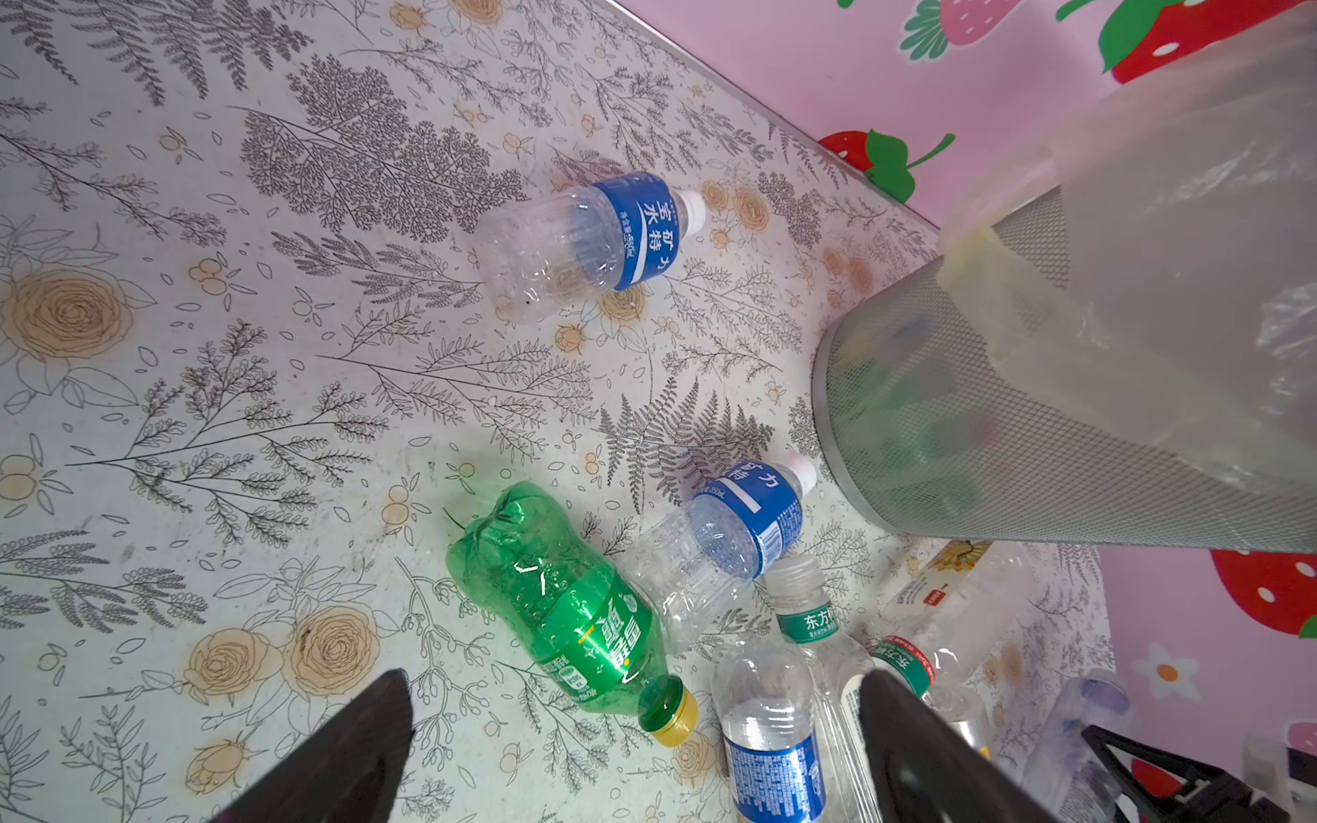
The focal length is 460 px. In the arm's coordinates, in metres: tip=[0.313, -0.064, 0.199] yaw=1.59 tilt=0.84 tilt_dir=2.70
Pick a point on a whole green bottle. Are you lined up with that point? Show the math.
Whole green bottle: pixel (523, 567)
Spot straight below the gripper: (483, 615)
Offset right in the image ≈ 0.008 m
Offset up in the image ≈ 0.024 m
Image right, in the arm's axes = (cos(yaw), sin(yaw)) = (cos(1.59), sin(1.59)) = (-0.019, 1.000)
Image up, in the arm's axes = (-sin(yaw), cos(yaw)) = (-1.000, -0.019)
Move = offset right × image right + offset up × image up = 0.008 × (-0.019, 1.000) + 0.024 × (-1.000, -0.019) = (-0.024, 0.008) m
New position = tip + move = (0.313, -0.064) + (-0.024, 0.008) = (0.289, -0.056) m
Length of the move = √((-0.024)² + 0.008²) = 0.025 m
Lined up (within 0.02 m)? 0.025 ≥ 0.02, so no
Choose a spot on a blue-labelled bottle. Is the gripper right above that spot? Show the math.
Blue-labelled bottle: pixel (569, 247)
Spot straight below the gripper: (483, 615)
Offset right in the image ≈ 0.021 m
Offset up in the image ≈ 0.186 m
Image right, in the arm's axes = (cos(yaw), sin(yaw)) = (cos(1.59), sin(1.59)) = (-0.019, 1.000)
Image up, in the arm's axes = (-sin(yaw), cos(yaw)) = (-1.000, -0.019)
Move = offset right × image right + offset up × image up = 0.021 × (-0.019, 1.000) + 0.186 × (-1.000, -0.019) = (-0.186, 0.017) m
New position = tip + move = (0.313, -0.064) + (-0.186, 0.017) = (0.127, -0.047) m
Length of the move = √((-0.186)² + 0.017²) = 0.187 m
Lined up (within 0.02 m)? 0.187 ≥ 0.02, so no
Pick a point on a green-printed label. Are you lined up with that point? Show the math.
Green-printed label: pixel (807, 627)
Spot straight below the gripper: (483, 615)
Offset right in the image ≈ 0.210 m
Offset up in the image ≈ -0.015 m
Image right, in the arm's axes = (cos(yaw), sin(yaw)) = (cos(1.59), sin(1.59)) = (-0.019, 1.000)
Image up, in the arm's axes = (-sin(yaw), cos(yaw)) = (-1.000, -0.019)
Move = offset right × image right + offset up × image up = 0.210 × (-0.019, 1.000) + (-0.015) × (-1.000, -0.019) = (0.011, 0.210) m
New position = tip + move = (0.313, -0.064) + (0.011, 0.210) = (0.324, 0.146) m
Length of the move = √(0.011² + 0.210²) = 0.210 m
Lined up (within 0.02 m)? 0.210 ≥ 0.02, so no
